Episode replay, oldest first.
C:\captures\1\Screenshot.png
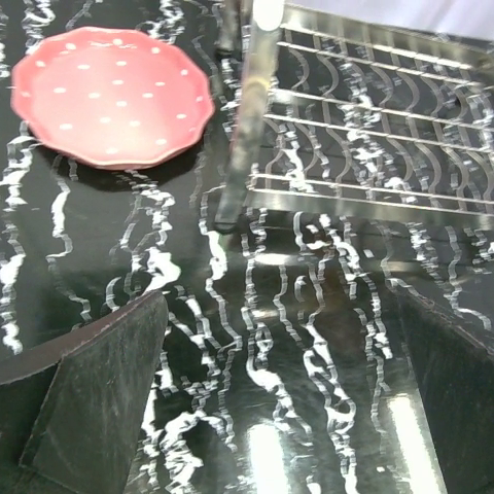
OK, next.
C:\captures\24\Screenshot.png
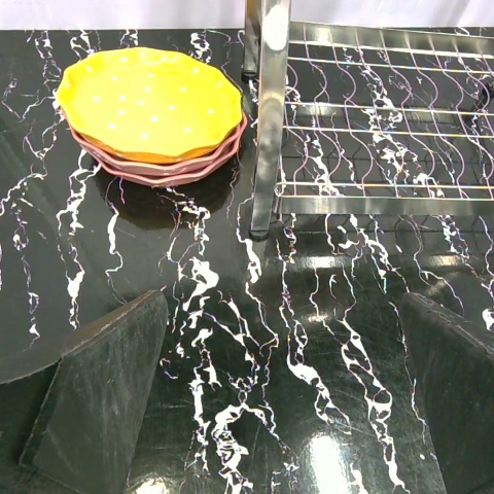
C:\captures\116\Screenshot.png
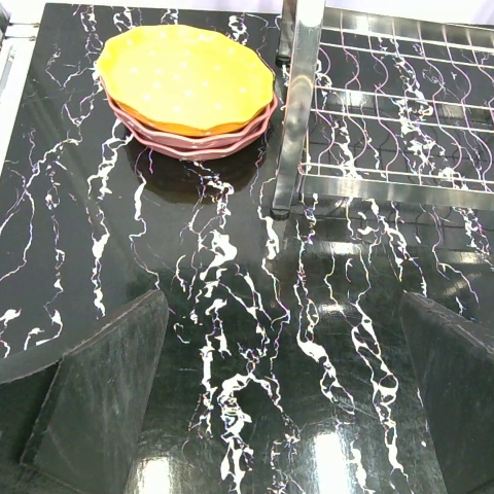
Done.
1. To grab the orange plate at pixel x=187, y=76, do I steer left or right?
The orange plate at pixel x=187, y=76? left.
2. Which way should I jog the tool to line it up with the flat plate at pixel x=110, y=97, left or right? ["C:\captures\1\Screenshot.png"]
That's left.
